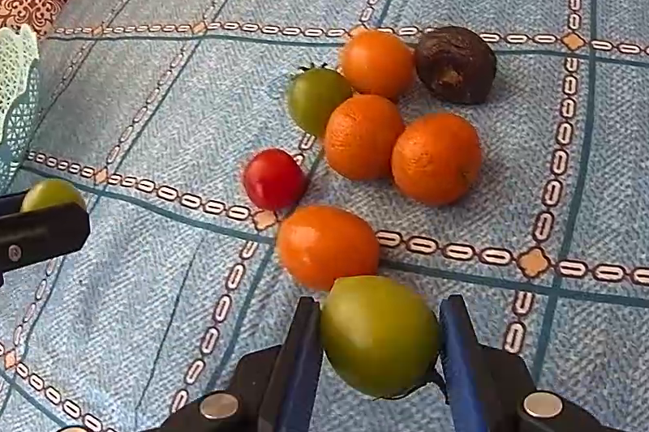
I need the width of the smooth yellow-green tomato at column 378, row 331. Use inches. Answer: 1.1 inches
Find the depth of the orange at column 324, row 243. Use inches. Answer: 7.4 inches
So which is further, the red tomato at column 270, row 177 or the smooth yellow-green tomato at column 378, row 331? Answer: The red tomato
